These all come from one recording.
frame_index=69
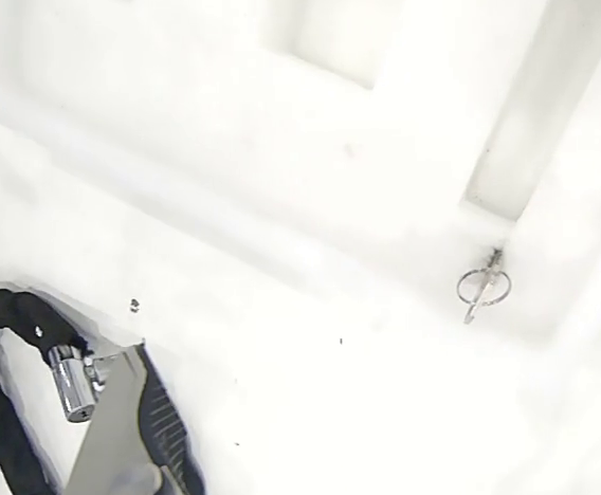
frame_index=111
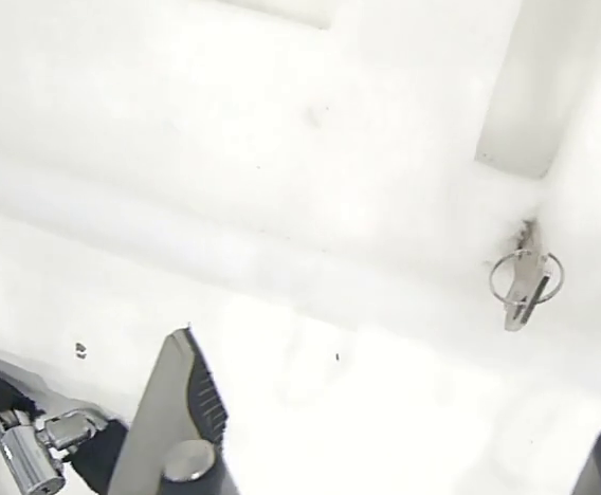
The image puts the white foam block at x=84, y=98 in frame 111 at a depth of 6.7 inches.
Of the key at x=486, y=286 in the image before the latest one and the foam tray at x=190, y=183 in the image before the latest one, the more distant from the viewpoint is the foam tray.
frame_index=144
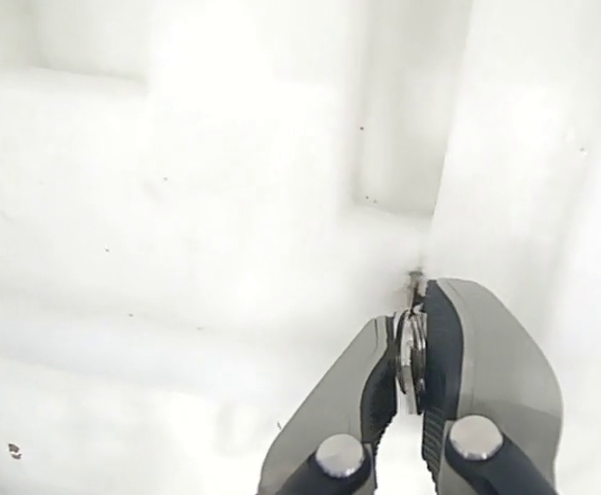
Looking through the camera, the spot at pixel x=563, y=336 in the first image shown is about 7.0 inches away.
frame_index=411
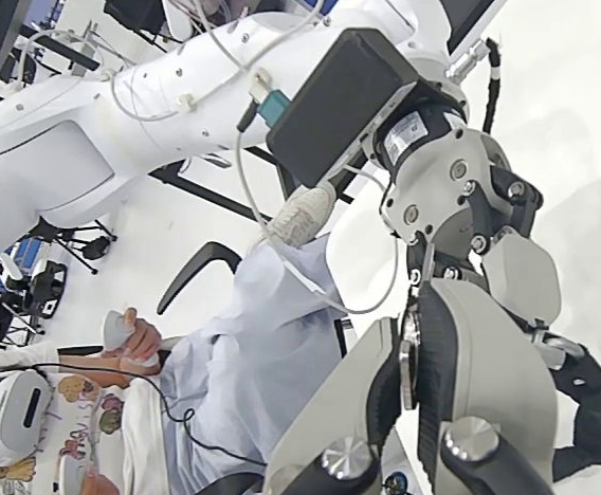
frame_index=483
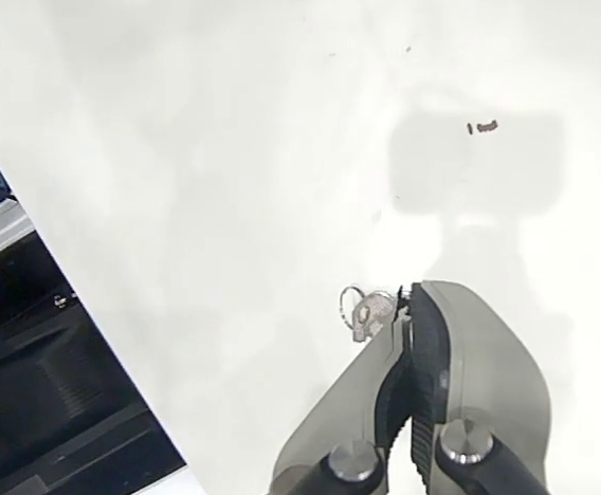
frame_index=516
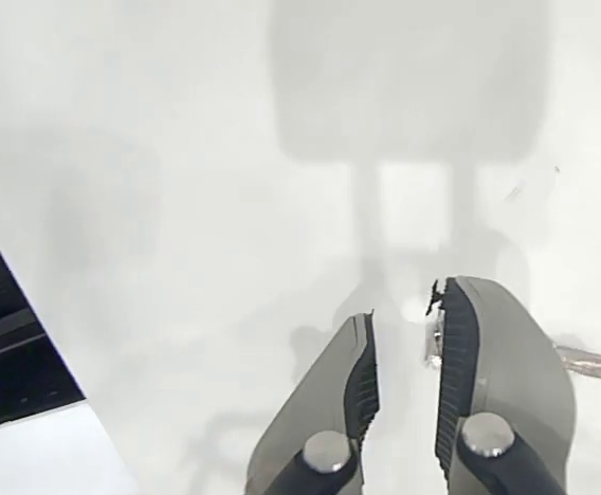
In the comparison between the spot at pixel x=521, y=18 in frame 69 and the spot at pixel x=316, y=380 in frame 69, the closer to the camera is the spot at pixel x=521, y=18 in frame 69.
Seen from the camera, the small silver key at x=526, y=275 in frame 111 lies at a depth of 5.5 inches.
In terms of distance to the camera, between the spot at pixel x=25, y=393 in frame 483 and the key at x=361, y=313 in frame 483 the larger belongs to the spot at pixel x=25, y=393 in frame 483.
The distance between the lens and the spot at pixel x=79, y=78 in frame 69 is 9.7 inches.
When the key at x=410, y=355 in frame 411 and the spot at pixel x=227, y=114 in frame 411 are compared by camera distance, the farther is the spot at pixel x=227, y=114 in frame 411.
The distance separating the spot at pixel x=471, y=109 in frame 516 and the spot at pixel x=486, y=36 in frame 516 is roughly 0.7 inches.
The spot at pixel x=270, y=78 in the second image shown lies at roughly 6.0 inches from the camera.
